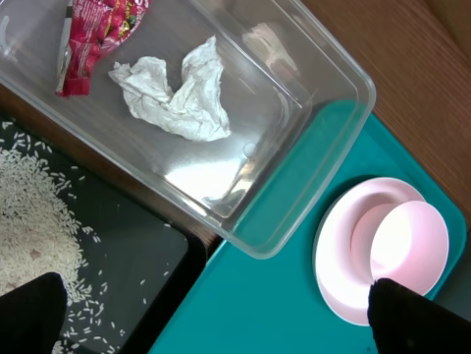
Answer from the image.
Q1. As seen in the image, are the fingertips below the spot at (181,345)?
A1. no

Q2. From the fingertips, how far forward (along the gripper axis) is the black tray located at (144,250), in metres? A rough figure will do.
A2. 0.19 m

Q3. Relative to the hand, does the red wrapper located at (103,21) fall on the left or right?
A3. left

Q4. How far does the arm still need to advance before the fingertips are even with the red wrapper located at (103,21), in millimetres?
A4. 238 mm

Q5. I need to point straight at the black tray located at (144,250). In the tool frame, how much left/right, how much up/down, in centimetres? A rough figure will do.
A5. 8 cm to the left and 14 cm down

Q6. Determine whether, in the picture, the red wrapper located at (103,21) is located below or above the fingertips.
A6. above

